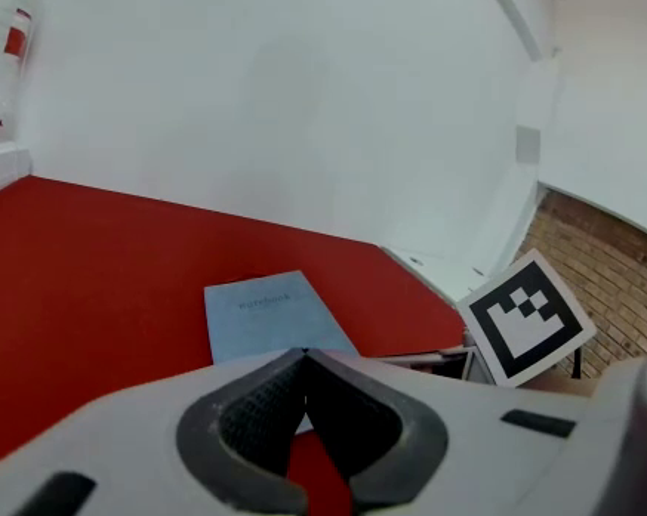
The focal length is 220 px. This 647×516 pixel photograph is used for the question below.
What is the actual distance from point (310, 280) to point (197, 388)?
38.8 cm

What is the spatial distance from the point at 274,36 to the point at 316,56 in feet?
0.408

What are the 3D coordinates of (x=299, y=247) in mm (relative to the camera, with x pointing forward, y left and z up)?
(581, 62, 27)

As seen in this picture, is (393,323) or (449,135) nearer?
(393,323)

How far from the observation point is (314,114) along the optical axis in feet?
1.815

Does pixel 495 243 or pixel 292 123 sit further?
pixel 495 243

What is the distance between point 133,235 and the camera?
32.9 centimetres

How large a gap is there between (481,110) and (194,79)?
1.122m

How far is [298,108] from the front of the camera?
0.528 meters

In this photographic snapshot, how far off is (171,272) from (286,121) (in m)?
0.479

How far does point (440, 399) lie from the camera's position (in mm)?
64

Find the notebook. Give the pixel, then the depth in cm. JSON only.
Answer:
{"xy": [268, 317], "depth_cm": 27.2}

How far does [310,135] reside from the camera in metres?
0.579

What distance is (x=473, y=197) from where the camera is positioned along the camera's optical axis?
1.011 m

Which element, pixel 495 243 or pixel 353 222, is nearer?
pixel 353 222

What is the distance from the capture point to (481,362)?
0.118 metres

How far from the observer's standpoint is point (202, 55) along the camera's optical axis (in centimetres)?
36.6

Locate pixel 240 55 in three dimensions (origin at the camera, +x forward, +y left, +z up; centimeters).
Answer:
(40.1, 19.6, 50.0)
